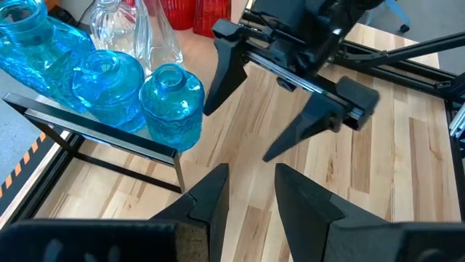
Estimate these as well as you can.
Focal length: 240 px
Under the convention that brightness falls off with distance from the lens in a depth image, which object shows up more dimly, the blue vase @ (171,94) or the red vase @ (208,11)?
=> the red vase
If the gripper pushed the red vase @ (208,11) sideways away from itself, which way would the red vase @ (208,11) slide, right or left, from the camera's view?
=> left
Does the red vase @ (208,11) fail to be nearer the lens than the blue vase @ (171,94)?
=> yes
